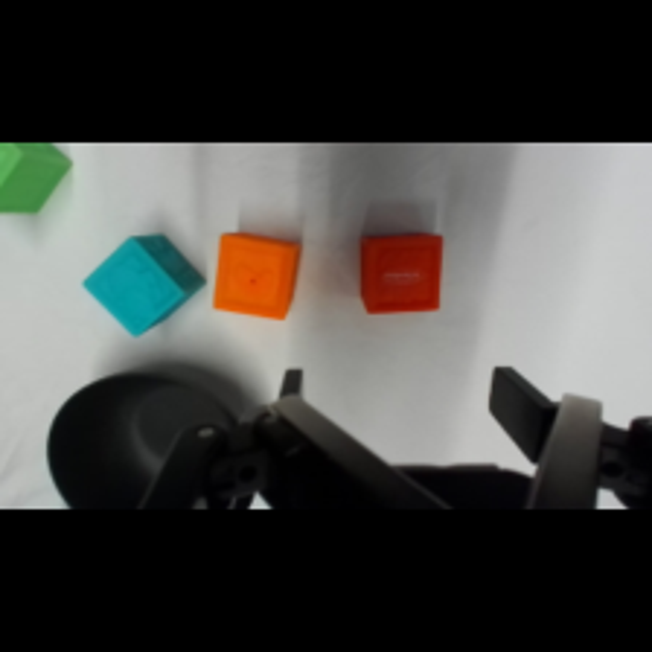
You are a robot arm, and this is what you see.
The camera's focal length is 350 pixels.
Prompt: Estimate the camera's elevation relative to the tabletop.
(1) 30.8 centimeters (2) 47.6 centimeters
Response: 1

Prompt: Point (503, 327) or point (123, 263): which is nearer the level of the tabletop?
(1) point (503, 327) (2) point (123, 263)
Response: 1

